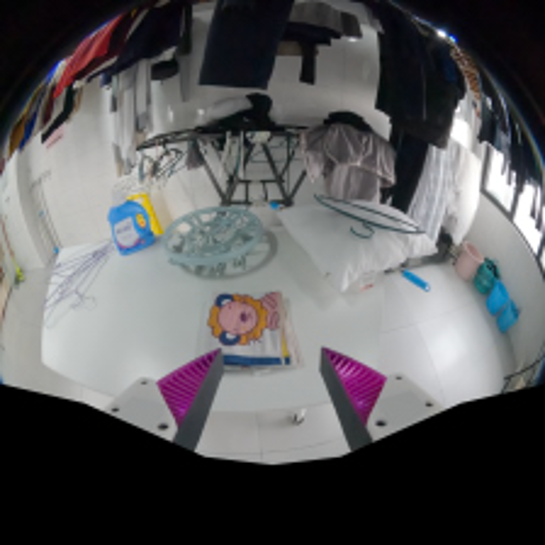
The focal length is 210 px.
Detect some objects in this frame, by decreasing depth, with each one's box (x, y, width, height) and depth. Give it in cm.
- gray shirt: [302, 124, 92, 78]; 97.0 cm
- black metal rack: [136, 127, 171, 80]; 94.5 cm
- round plastic drying rack: [163, 207, 100, 65]; 66.1 cm
- blue brush: [401, 270, 30, 22]; 59.9 cm
- blue detergent bottle: [107, 192, 49, 63]; 58.4 cm
- white pillow: [277, 202, 161, 90]; 49.5 cm

